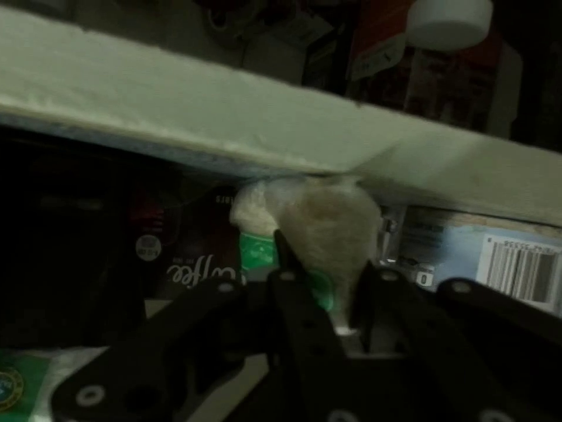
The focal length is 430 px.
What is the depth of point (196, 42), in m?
0.409
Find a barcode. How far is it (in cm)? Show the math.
Location: (520, 264)
Edges: (480, 261), (558, 277)
Apparent size = sqrt((558 - 480)^2 + (277 - 261)^2) = 80 px
Physical size ≈ 3.9 cm
Depth = focal length * physical size / apparent size = 430 * 3.9 / 80 = 21.0 cm
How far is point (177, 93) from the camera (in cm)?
11.0
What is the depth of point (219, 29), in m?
0.394
